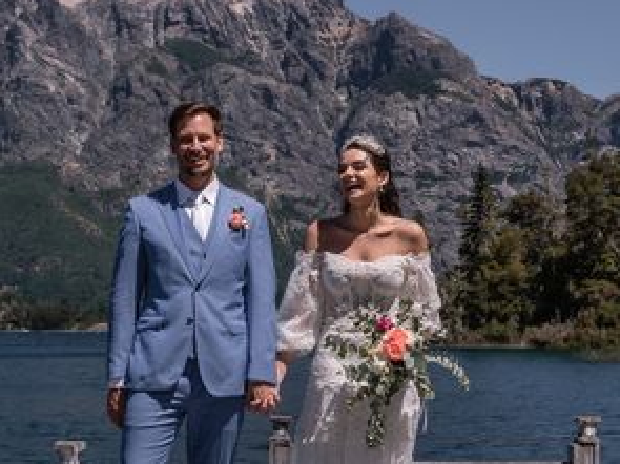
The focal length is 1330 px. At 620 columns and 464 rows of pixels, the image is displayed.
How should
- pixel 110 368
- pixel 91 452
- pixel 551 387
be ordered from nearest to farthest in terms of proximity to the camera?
pixel 110 368, pixel 91 452, pixel 551 387

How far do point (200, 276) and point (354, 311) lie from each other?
1199 millimetres

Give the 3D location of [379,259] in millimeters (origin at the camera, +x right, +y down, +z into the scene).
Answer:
(488, 193, 9452)

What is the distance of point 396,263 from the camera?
939cm

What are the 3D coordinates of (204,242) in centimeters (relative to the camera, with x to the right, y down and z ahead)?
(-71, 7, 904)

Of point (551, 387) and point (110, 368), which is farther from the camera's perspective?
point (551, 387)

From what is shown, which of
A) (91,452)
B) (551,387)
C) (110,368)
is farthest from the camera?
(551,387)

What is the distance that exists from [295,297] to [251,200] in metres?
0.93

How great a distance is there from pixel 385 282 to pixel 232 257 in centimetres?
114

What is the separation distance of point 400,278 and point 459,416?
5013 centimetres

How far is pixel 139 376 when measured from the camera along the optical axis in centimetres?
885

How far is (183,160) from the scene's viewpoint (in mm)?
9092

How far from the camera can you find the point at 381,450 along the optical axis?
9.33 meters

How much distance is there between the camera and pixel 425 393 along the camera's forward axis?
30.8 feet

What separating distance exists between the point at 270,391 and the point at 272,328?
1.40 feet

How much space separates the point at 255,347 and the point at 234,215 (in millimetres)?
904

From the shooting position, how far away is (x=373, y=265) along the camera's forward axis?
9.37 metres

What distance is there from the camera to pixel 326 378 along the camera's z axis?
9.24 meters

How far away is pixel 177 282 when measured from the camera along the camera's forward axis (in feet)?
29.3

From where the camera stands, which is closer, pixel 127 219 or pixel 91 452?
pixel 127 219

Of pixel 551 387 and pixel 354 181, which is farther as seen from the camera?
pixel 551 387

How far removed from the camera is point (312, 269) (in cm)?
956

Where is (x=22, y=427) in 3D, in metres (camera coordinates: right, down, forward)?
(-13.32, 9.04, 61.56)
